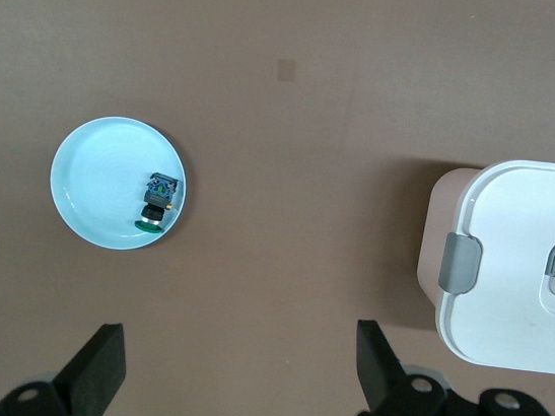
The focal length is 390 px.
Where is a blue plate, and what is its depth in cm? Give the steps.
Location: (106, 162)
Opposite edges: (51, 183), (185, 183)
Apparent size = 185 - 51 = 134 px
Real size ≈ 18.3 cm
Depth = focal length · real size / apparent size = 390 · 18.3 / 134 = 53.3 cm
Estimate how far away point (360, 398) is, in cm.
61.0
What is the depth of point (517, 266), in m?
0.419
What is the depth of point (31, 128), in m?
0.542
